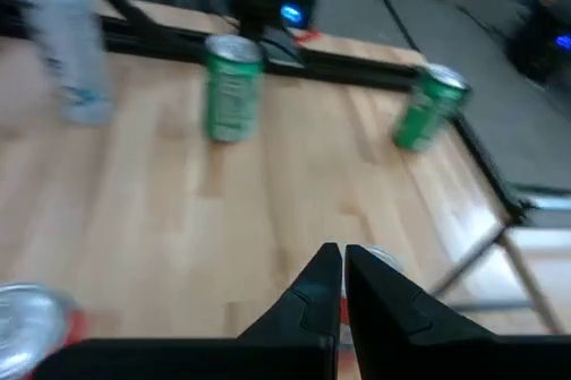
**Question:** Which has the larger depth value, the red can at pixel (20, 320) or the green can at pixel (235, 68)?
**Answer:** green can

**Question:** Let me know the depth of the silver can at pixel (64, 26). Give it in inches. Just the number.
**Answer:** 14.0

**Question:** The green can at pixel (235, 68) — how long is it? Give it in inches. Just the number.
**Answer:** 4.9

